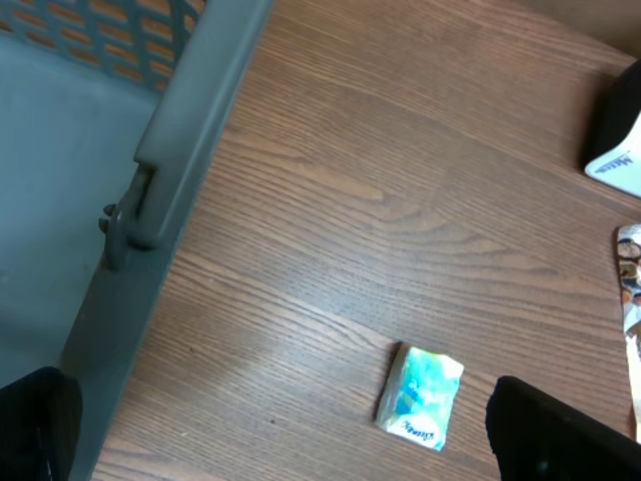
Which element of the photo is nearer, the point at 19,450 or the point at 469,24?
the point at 19,450

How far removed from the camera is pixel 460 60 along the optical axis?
1.480ft

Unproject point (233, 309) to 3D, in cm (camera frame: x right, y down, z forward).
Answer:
(-7.6, 5.9, 37.0)

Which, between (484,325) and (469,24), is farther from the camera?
(469,24)

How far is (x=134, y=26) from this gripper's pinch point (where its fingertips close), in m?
0.278

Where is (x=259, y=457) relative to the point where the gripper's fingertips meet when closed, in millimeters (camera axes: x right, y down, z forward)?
(-41, 148, 263)

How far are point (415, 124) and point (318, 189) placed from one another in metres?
0.118

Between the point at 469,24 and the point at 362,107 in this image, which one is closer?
the point at 362,107

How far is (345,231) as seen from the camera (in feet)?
1.314

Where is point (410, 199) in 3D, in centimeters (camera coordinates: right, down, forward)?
(8.4, -3.8, 41.8)

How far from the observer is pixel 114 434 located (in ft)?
1.102

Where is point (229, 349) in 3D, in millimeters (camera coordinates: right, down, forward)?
(-79, 93, 364)

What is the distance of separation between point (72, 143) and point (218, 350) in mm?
220

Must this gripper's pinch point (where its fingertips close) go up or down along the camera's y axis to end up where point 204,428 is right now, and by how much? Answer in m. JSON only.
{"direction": "down", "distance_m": 0.122}

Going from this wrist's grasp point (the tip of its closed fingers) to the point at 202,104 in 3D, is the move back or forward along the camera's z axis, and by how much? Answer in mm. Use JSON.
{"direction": "forward", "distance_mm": 75}

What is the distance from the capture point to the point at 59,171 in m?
0.353

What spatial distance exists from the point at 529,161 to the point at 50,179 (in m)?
0.450

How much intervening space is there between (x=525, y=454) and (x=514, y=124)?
428 millimetres

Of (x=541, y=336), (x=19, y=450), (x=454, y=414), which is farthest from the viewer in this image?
(x=541, y=336)

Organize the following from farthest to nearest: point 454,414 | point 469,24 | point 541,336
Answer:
point 469,24
point 541,336
point 454,414

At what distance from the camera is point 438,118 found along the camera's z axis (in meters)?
0.437

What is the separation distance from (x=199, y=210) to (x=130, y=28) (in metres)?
0.152

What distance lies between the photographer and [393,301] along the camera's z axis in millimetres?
401

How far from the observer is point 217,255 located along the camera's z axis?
373 mm

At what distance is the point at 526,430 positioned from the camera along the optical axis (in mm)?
85

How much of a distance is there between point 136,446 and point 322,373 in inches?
6.49

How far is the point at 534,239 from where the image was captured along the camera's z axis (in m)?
0.439
